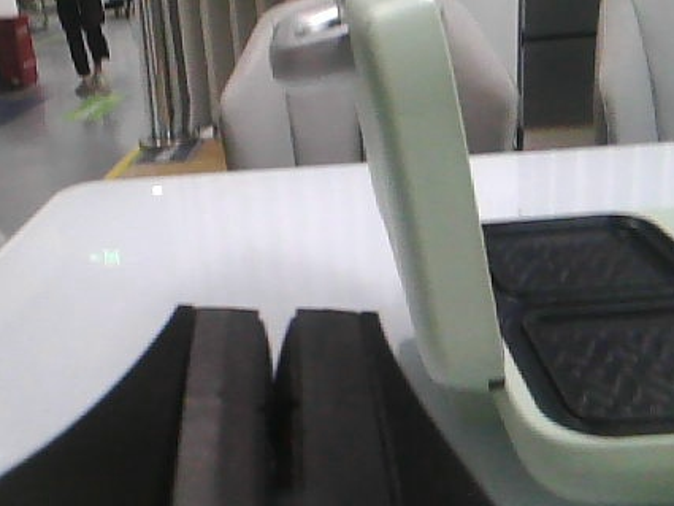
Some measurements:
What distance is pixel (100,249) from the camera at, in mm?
736 millimetres.
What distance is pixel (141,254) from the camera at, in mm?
722 millimetres.
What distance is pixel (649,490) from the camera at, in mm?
358 millimetres.
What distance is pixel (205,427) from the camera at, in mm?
89 millimetres.
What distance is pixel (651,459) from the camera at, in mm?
349 millimetres.
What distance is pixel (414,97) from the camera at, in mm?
289 millimetres.
